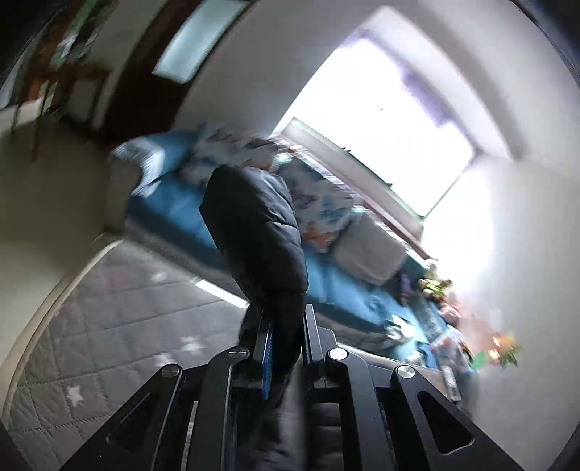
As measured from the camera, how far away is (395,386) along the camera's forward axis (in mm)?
56

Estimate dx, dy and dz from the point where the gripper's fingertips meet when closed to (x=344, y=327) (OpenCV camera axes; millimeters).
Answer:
(379, 479, 1270)

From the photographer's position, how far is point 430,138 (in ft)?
8.631

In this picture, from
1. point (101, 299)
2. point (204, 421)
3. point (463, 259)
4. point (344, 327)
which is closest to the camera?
point (204, 421)

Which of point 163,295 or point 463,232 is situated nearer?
point 163,295

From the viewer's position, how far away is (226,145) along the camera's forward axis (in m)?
1.616

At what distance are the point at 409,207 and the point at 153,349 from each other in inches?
145.39

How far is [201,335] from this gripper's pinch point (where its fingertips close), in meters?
0.258

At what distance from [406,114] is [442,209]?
162.4 cm

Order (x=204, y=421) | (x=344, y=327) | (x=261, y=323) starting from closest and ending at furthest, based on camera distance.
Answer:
(x=204, y=421) → (x=261, y=323) → (x=344, y=327)

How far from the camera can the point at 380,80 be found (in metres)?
2.297

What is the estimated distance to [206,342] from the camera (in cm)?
31.7

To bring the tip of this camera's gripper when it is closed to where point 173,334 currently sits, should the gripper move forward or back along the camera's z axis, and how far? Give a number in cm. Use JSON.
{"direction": "forward", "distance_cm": 16.6}

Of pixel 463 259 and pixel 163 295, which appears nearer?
pixel 163 295

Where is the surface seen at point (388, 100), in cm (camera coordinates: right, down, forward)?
(147.7, -221.1, 244.9)

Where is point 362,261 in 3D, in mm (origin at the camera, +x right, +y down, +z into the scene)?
(666, 90, 1897)

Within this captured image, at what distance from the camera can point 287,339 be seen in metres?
0.099

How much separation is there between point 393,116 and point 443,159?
1.107 metres

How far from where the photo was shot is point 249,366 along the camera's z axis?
68 millimetres

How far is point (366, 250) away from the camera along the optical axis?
6.096ft

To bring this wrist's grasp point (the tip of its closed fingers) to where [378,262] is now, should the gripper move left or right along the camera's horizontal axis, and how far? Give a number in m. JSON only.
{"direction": "right", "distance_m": 0.838}

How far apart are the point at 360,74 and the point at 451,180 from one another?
2275mm

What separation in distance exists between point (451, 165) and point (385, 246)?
250.3 centimetres

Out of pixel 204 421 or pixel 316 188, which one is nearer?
pixel 204 421

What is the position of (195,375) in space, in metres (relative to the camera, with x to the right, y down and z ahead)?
(-0.032, 0.043, 0.063)

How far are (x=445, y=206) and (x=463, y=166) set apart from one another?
0.864 metres

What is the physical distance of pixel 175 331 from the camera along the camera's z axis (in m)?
0.302
